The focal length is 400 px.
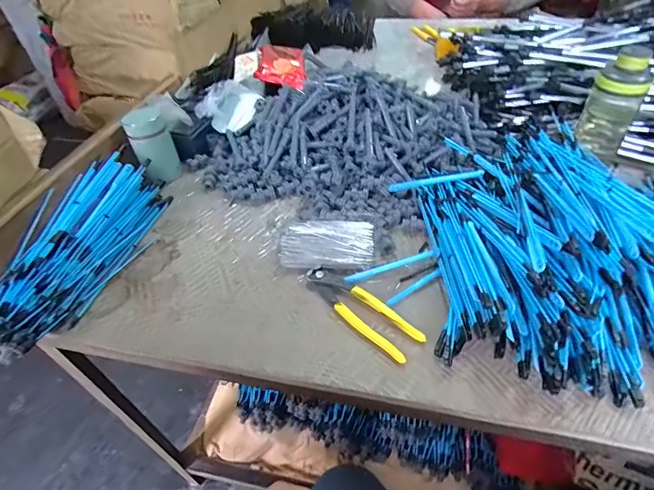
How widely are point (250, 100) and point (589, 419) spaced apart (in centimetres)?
70.5

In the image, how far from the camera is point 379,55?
3.435ft

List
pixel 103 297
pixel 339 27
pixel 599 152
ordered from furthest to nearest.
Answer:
pixel 339 27 → pixel 599 152 → pixel 103 297

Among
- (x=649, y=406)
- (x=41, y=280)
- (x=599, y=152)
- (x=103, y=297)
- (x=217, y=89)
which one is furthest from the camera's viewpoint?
(x=217, y=89)

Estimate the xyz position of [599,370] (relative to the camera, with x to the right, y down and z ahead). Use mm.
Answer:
(272, 125, 399)

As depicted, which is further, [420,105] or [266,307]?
[420,105]

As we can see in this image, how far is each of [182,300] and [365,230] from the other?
26.3 cm

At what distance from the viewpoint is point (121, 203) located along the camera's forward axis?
1.900ft

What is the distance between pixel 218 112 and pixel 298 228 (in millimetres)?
311

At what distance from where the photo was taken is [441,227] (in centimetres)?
53.3

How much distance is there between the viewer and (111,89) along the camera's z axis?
6.589 ft

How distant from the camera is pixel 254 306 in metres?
0.502

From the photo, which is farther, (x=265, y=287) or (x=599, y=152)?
(x=599, y=152)

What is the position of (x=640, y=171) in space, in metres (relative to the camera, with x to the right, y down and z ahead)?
(0.486, -0.114, 0.617)

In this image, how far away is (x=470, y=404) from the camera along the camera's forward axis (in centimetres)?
39.9

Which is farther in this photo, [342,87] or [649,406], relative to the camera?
[342,87]

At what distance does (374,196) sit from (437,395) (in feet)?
1.007

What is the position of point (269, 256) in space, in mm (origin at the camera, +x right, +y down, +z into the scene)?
(-80, 16, 560)

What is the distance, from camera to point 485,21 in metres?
1.156

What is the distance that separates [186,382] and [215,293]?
77.4 cm

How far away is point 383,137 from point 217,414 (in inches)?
30.95

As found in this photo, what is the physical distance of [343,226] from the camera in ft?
1.893

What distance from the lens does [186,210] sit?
65.0 cm
